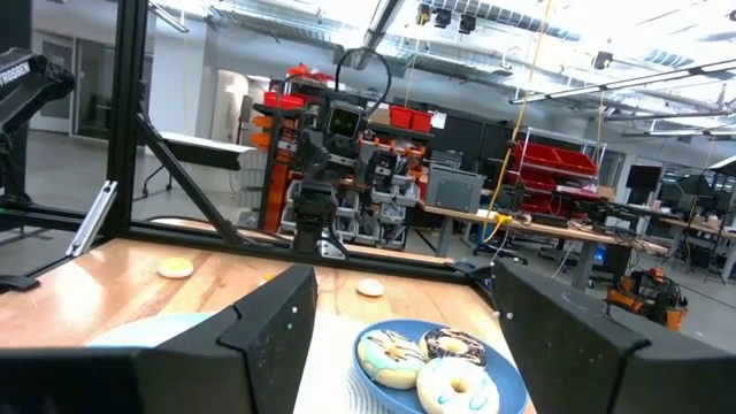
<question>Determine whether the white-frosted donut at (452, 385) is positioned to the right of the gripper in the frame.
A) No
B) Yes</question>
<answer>B</answer>
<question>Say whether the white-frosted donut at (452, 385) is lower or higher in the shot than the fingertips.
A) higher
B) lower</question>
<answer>B</answer>
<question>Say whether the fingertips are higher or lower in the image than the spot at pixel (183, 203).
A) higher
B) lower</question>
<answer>B</answer>
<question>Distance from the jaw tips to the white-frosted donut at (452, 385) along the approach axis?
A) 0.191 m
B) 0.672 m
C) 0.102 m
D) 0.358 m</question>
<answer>A</answer>
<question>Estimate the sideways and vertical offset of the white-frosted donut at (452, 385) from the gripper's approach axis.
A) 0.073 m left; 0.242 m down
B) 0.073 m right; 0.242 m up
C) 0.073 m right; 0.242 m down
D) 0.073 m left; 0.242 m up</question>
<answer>C</answer>
